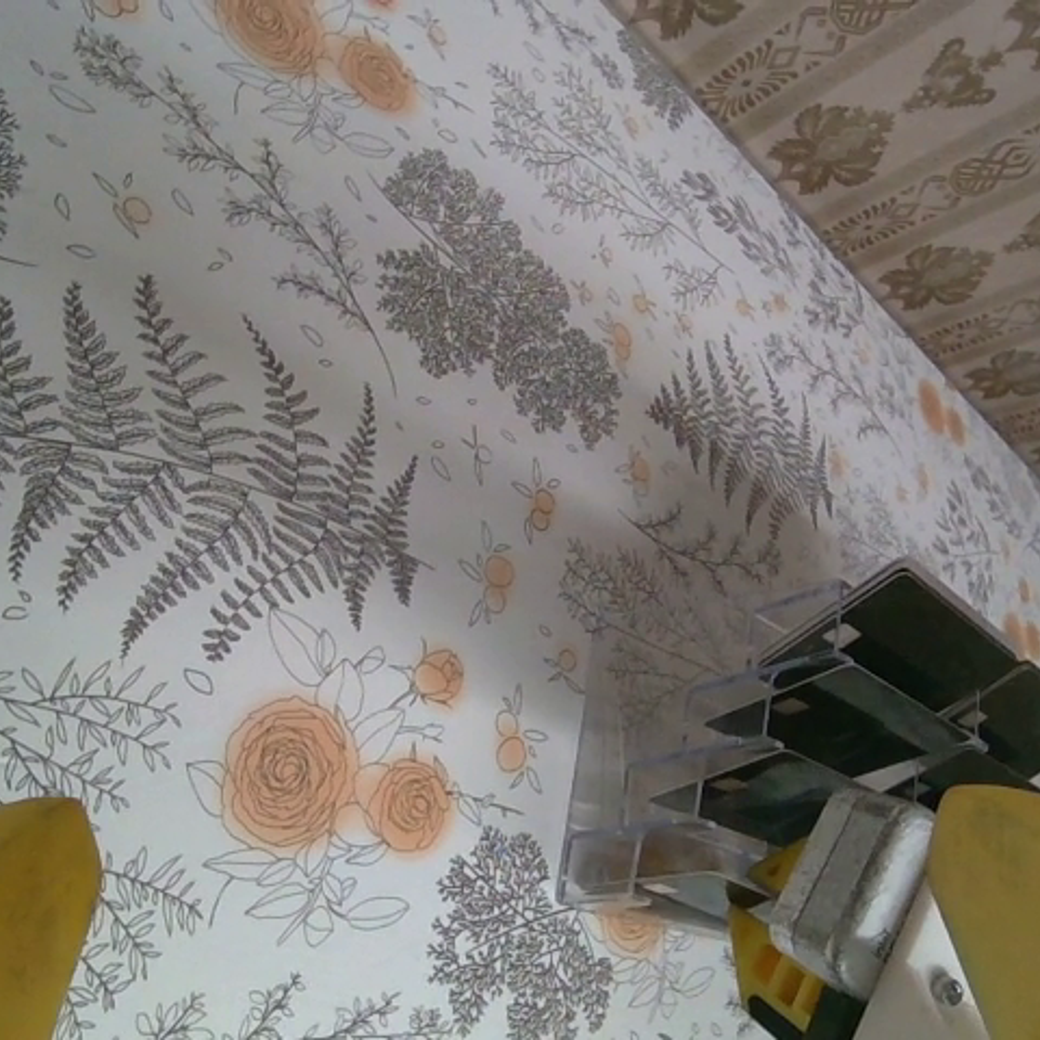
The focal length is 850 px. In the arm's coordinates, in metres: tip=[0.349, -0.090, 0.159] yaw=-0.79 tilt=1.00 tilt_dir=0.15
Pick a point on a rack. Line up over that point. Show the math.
Rack: at (664, 781)
Going straight down, the gripper lands at: (100, 808)
Offset right in the image ≈ 0.180 m
Offset up in the image ≈ 0.004 m
Image right, in the arm's axes = (cos(yaw), sin(yaw)) = (cos(-0.79), sin(-0.79)) = (0.704, -0.710)
Image up, in the arm's axes = (-sin(yaw), cos(yaw)) = (0.710, 0.704)
Move = offset right × image right + offset up × image up = 0.180 × (0.704, -0.710) + 0.004 × (0.710, 0.704) = (0.130, -0.125) m
Target = tip + move = (0.349, -0.090) + (0.130, -0.125) = (0.479, -0.215) m
Distance to move = √(0.130² + (-0.125)²) = 0.180 m
Lined up before the move (within 0.02 m)? 0.180 ≥ 0.02, so no
